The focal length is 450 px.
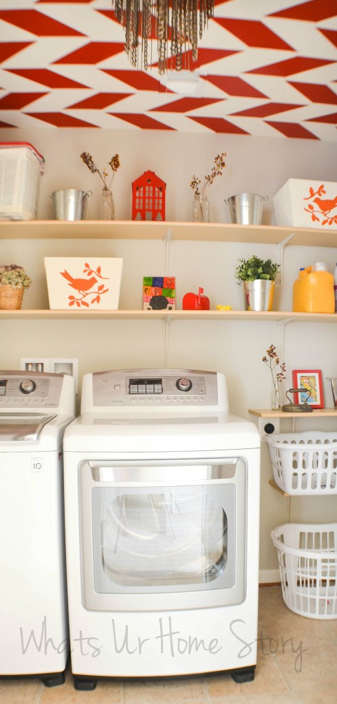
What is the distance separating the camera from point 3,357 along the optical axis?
2.46m

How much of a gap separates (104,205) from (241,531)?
1.69m

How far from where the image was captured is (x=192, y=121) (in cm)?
243

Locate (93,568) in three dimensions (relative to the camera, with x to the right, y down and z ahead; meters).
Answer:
(-0.28, 0.81, 1.67)

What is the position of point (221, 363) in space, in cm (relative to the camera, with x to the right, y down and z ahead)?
(30, 6, 253)

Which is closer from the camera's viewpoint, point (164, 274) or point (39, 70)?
point (39, 70)

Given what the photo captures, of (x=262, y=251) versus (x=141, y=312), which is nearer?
(x=141, y=312)

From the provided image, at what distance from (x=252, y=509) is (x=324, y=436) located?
1006 mm

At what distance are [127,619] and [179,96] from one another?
7.60ft

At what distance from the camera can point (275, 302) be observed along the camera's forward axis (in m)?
2.59

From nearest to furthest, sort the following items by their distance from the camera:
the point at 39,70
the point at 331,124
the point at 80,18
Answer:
the point at 80,18
the point at 39,70
the point at 331,124

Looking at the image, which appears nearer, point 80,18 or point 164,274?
point 80,18

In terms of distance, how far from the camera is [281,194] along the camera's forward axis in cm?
240

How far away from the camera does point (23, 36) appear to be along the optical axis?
181cm

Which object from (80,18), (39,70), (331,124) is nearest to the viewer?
(80,18)

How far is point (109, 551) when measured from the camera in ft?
5.56

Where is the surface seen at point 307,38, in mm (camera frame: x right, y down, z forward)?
(558, -1257, 1799)

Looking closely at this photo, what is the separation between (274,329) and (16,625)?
1.87 meters

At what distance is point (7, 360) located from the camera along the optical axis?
2.46m

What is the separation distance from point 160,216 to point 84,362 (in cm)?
89

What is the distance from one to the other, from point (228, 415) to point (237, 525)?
0.52 metres

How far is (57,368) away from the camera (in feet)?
8.09

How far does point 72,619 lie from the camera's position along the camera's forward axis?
1688 mm
